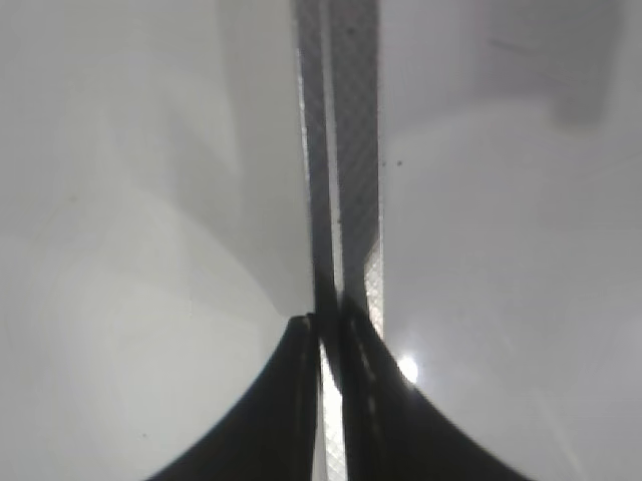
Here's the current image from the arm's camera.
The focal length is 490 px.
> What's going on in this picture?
It's a close-up of a plain greyish surface with a long strip, part dark and part silvery, running down the middle, and dark pointed gripper fingers reaching in from the bottom.
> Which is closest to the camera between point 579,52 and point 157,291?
point 579,52
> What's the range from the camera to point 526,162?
107 mm
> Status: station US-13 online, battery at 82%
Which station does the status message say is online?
US-13
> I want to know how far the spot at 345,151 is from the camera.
111 mm
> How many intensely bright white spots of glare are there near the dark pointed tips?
One
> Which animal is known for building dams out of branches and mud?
The beaver
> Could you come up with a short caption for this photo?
Dark gripper tips meet a long, narrow strip on a pale grey surface.
